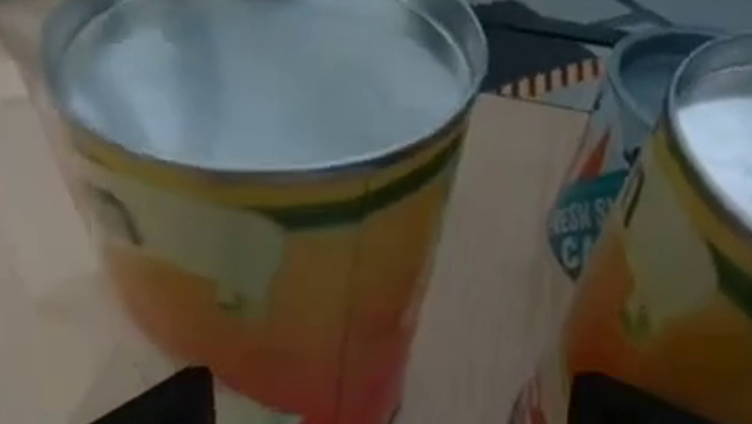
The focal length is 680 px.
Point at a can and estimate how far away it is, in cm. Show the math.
Location: (647, 55)
Opposite edges: (548, 247), (669, 29)
Span in the image = sqrt((669 - 548)^2 + (247 - 29)^2) = 249 px
Physical span: about 7.5 cm
Depth = focal length * physical span / span in the image = 680 * 7.5 / 249 = 20.5 cm
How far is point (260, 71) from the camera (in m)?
0.110
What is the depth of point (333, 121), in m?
0.101
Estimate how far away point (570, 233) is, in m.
0.210
